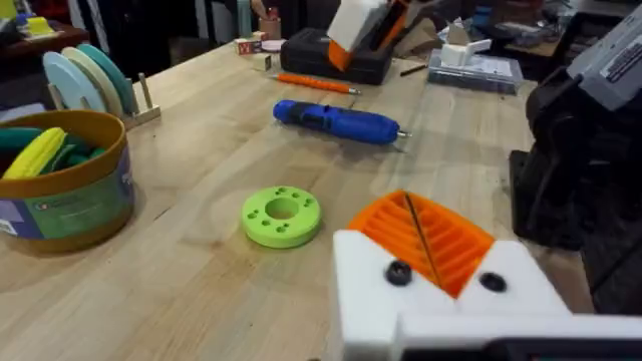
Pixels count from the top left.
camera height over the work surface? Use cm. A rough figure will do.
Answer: 28
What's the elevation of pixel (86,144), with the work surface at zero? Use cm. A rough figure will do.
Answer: 7
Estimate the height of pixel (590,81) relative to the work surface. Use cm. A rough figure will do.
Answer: 17
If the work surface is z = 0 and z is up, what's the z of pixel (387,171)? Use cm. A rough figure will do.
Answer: 0
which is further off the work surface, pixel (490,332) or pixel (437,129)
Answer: pixel (490,332)
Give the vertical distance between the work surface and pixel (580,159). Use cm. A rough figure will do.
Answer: 9
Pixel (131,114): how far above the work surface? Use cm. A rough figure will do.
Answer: 2
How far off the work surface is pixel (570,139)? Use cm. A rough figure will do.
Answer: 12
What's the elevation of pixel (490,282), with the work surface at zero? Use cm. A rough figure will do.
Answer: 21
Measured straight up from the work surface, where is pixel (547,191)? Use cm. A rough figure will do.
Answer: 5
